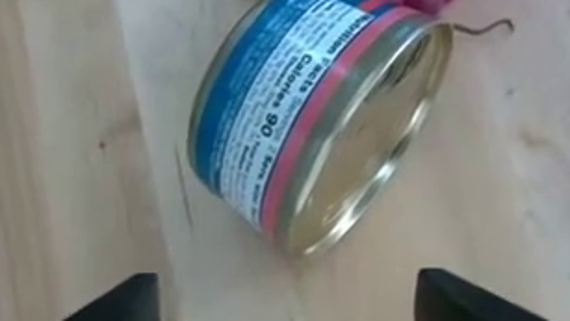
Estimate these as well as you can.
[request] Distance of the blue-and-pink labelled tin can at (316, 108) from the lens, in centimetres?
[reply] 15.6 centimetres.
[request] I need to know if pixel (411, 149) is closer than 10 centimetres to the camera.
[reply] Nope.
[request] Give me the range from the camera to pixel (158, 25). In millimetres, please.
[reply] That's 264 millimetres.
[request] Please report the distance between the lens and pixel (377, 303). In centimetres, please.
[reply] Depth: 21.8 centimetres.
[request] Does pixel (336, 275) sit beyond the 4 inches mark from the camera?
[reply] Yep.
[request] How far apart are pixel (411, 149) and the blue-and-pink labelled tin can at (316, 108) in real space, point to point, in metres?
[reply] Best guess: 0.090 metres.
